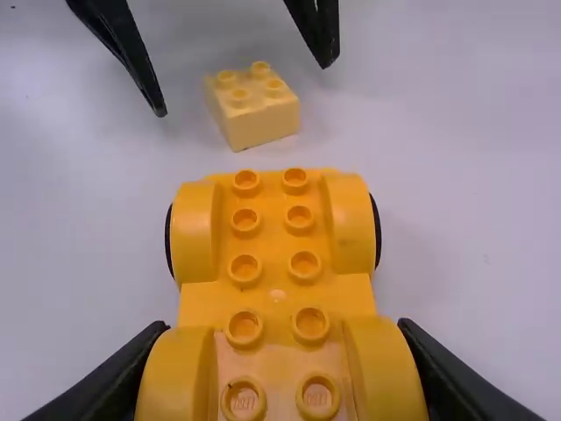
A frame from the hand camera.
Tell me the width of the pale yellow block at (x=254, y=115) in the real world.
3.7cm
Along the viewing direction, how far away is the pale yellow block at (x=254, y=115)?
14.4cm
